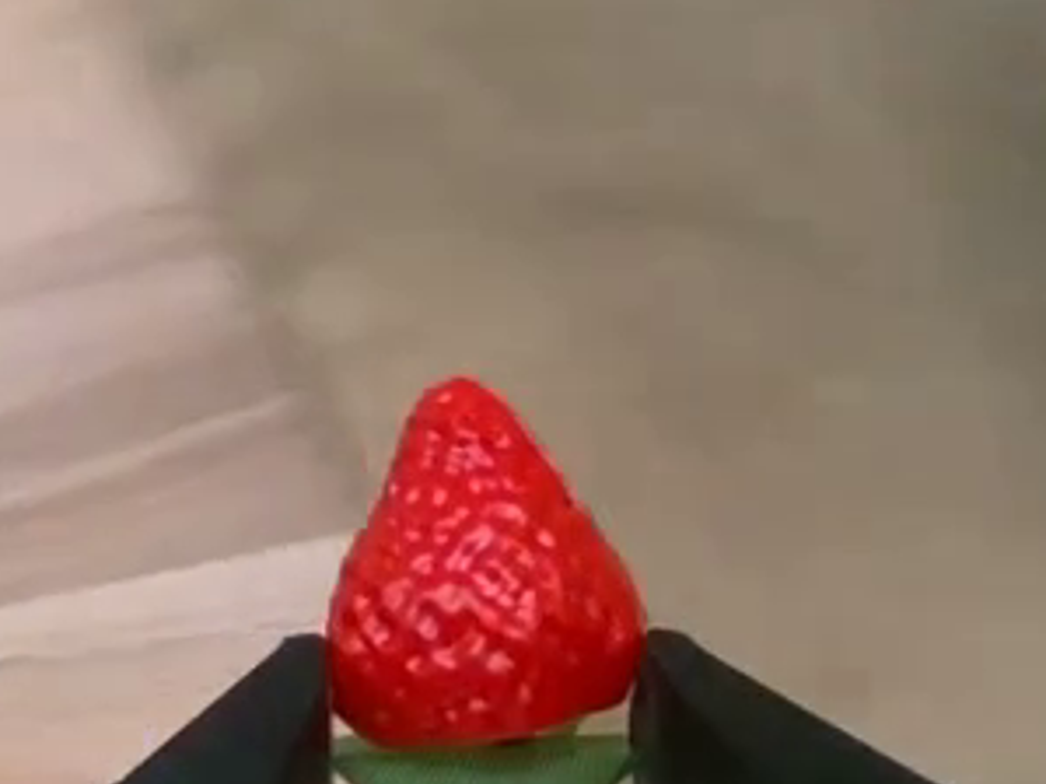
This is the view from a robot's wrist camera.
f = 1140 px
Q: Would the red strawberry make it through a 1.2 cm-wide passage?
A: Nope.
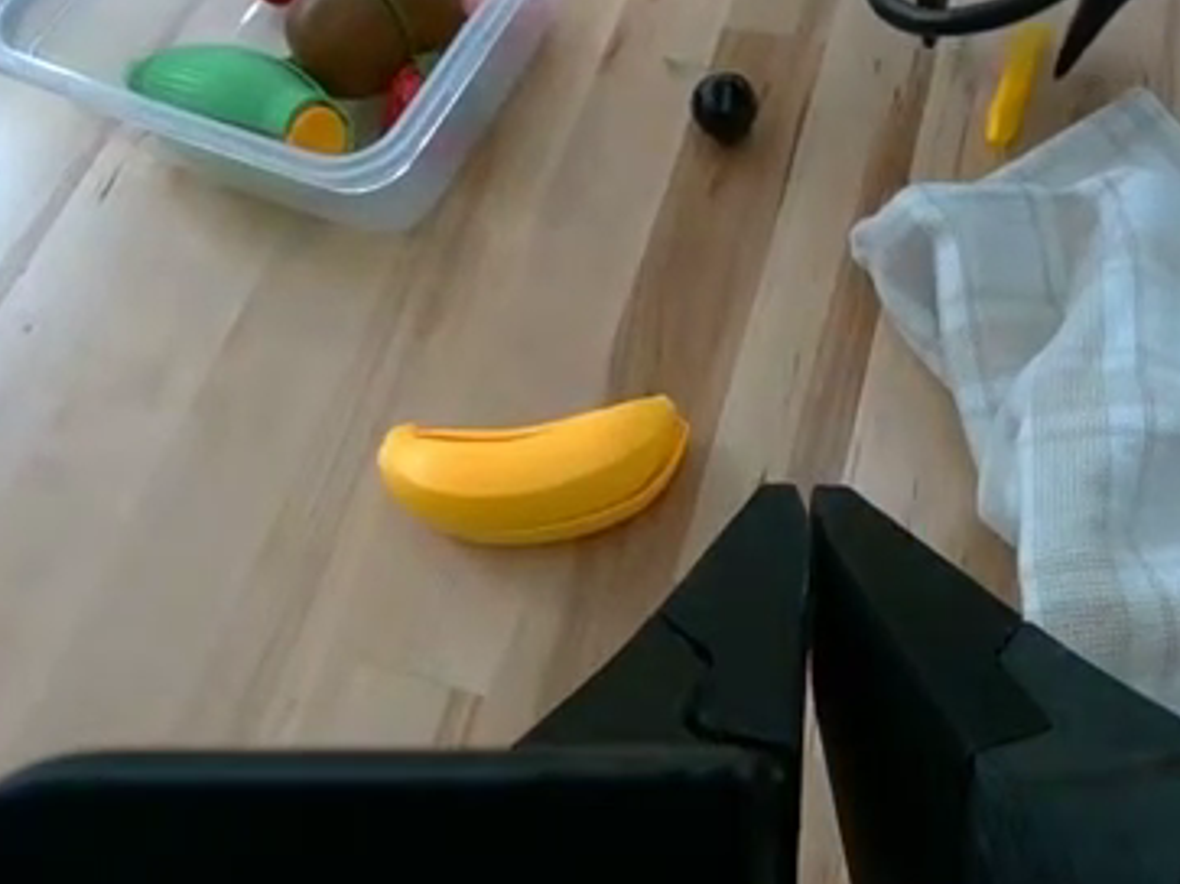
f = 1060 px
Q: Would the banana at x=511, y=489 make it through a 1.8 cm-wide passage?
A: Nope.
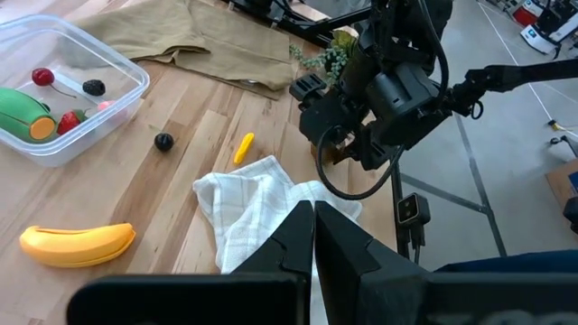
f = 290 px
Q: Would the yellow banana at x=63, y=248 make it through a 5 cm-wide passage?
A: Yep.
